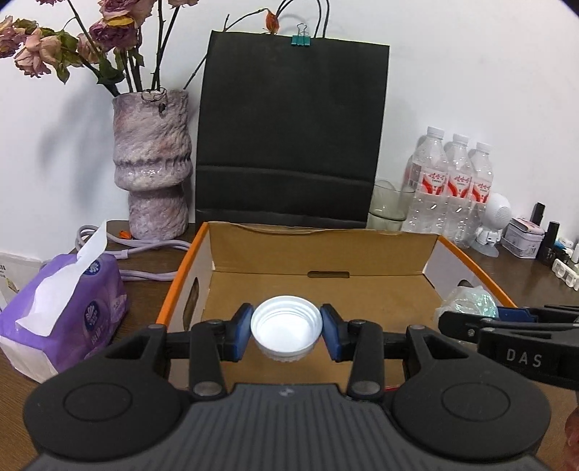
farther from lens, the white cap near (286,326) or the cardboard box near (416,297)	The cardboard box.
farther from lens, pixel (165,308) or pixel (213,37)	Pixel (213,37).
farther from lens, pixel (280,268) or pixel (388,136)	Pixel (388,136).
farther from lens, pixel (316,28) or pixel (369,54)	Pixel (316,28).
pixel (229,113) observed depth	32 cm.
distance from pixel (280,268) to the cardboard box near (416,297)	19 cm.
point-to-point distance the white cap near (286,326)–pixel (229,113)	30 cm.
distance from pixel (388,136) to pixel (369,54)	18 cm.
